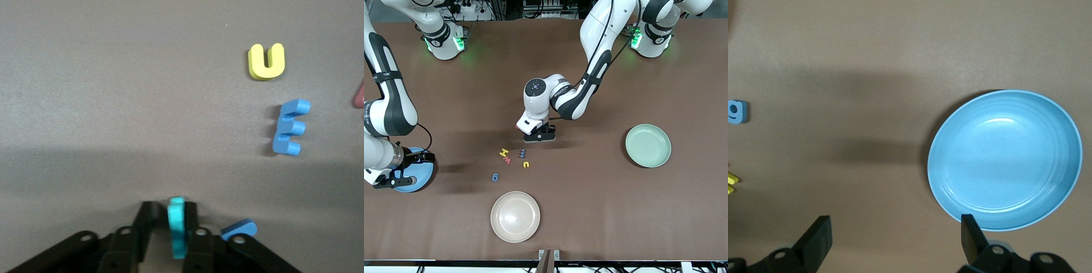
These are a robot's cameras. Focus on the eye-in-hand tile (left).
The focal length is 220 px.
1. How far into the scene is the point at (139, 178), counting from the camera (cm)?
15.8 cm
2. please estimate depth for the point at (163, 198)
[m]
0.158 m
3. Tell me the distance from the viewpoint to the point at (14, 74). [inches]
6.2 in
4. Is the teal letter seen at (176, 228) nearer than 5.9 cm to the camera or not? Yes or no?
no
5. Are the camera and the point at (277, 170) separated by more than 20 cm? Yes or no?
no
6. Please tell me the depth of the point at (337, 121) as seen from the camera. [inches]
6.3 in
